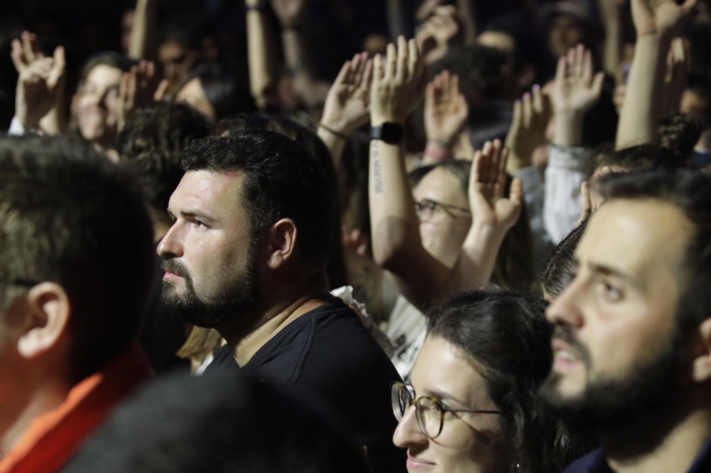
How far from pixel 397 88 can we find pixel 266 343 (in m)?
1.45

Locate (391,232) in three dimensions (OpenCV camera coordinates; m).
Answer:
(0.12, -0.01, 3.58)

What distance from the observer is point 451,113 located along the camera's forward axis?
4.82 meters

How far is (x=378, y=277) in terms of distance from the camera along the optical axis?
430cm

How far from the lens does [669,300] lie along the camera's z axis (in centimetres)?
159

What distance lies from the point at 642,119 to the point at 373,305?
1248 millimetres

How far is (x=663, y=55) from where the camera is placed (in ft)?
13.4

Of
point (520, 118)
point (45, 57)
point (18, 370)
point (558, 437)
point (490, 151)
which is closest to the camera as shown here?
point (18, 370)

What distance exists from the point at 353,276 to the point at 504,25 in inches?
150

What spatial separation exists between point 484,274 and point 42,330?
2.09 metres

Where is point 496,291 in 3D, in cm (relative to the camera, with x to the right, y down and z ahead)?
(31, 12, 239)

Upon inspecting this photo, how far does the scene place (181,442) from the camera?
3.79ft

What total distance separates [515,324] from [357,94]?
2.25 meters

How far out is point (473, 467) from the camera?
2143mm

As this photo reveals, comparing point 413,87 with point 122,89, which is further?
point 122,89

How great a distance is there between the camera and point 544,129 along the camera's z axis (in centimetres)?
468

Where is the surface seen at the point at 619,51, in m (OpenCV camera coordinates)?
(1.80, -1.27, 7.38)

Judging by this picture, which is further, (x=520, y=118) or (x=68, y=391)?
(x=520, y=118)

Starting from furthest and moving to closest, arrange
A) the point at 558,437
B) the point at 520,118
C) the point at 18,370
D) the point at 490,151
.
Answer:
the point at 520,118, the point at 490,151, the point at 558,437, the point at 18,370

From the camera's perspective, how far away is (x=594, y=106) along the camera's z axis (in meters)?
4.74

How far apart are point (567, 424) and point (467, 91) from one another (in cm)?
408

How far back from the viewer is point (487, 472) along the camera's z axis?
7.06 ft
